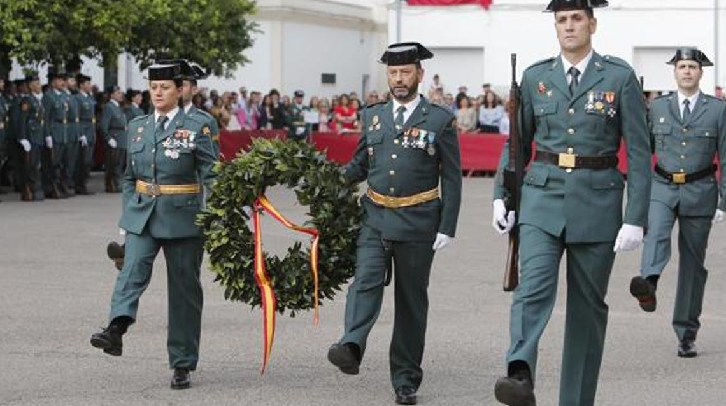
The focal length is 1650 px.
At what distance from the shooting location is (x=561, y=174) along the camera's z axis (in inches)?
295

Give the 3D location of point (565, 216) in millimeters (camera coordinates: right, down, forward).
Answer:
(913, 59, 7435)

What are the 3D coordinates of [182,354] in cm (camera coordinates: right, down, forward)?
(-103, 86, 942)

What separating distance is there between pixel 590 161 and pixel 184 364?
2992 millimetres

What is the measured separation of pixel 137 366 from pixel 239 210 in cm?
144

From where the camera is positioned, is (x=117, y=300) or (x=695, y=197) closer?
(x=117, y=300)

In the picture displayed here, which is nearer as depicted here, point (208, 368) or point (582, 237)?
point (582, 237)

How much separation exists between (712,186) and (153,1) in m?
18.5

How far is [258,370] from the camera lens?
392 inches

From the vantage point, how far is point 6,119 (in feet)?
81.8

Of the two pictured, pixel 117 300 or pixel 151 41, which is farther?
pixel 151 41

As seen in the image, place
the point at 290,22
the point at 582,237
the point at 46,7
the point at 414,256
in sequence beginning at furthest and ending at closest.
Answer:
the point at 290,22
the point at 46,7
the point at 414,256
the point at 582,237

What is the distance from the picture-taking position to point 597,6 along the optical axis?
7.51m

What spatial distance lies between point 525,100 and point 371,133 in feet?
5.54

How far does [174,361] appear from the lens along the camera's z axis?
371 inches

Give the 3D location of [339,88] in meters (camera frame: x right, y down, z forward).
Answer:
(-0.70, -3.47, 49.85)

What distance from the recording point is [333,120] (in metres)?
37.7

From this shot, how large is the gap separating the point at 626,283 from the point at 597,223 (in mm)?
7583

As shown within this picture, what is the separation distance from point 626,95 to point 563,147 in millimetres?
368

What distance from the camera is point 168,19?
1138 inches

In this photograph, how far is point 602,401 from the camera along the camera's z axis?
897 cm

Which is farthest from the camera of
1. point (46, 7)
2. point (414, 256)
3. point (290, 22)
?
point (290, 22)

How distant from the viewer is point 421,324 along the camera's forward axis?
915 centimetres
